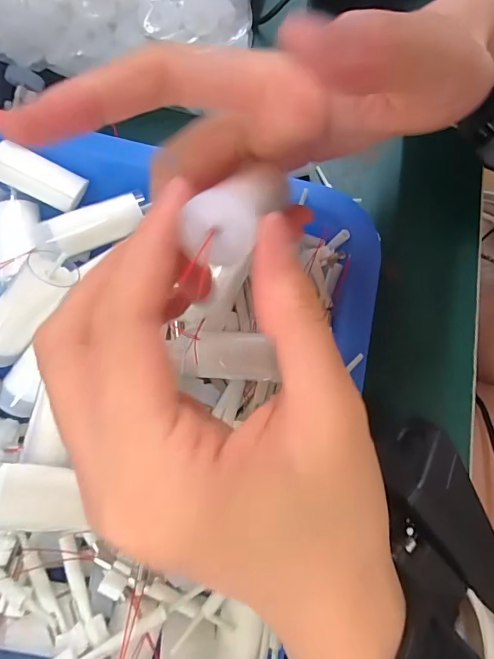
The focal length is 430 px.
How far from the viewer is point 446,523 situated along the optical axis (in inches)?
6.24

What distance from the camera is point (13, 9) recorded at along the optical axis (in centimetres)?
21.5

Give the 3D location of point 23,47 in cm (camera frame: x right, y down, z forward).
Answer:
(-12.2, -16.1, 23.4)

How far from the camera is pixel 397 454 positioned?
0.550 feet

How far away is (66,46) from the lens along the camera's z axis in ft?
0.76

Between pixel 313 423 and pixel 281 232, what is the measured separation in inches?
1.98

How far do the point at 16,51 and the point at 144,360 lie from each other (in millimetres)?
237

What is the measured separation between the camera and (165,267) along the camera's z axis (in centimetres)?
10.9

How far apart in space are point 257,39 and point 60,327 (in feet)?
0.84

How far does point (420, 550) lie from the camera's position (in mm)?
154

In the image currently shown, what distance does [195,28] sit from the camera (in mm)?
219

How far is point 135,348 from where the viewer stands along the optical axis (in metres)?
0.10

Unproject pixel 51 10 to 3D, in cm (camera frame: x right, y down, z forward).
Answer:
(-10.3, -17.2, 21.6)

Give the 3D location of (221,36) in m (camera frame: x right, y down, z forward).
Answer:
(-0.014, -0.176, 0.228)

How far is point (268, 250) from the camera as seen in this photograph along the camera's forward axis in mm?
114
